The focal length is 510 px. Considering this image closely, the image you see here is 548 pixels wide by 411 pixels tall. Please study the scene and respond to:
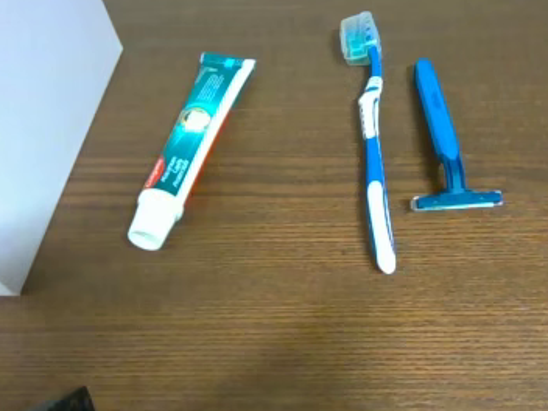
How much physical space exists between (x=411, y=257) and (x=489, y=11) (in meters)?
0.218

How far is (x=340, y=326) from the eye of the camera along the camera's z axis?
0.711ft

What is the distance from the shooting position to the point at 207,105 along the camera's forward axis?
0.297 m

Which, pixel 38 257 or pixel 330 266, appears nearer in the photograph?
pixel 330 266

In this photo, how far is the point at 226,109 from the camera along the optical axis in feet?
0.976

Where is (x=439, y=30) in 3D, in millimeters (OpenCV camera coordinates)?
(114, -120, 340)

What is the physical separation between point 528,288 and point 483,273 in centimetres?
2.1

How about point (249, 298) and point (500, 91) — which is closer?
point (249, 298)

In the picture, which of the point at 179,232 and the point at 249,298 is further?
the point at 179,232

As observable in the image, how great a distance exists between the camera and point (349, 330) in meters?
0.215

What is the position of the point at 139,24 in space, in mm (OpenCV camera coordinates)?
(-96, -131, 388)

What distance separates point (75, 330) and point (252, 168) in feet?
0.387

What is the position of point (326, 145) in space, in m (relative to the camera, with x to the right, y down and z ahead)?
(0.030, -0.034, 0.286)

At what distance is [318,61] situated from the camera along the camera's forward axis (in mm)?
335

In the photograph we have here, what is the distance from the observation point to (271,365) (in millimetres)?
211

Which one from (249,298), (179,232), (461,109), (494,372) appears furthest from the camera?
(461,109)

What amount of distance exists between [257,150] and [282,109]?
0.035 m

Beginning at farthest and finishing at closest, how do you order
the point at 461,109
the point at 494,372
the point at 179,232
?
the point at 461,109
the point at 179,232
the point at 494,372

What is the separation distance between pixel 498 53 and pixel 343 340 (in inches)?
8.72

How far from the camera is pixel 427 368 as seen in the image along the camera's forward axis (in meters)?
0.199

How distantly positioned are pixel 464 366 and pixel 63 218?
21.2cm

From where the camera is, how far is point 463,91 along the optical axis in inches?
11.81

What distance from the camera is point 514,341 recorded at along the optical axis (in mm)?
200
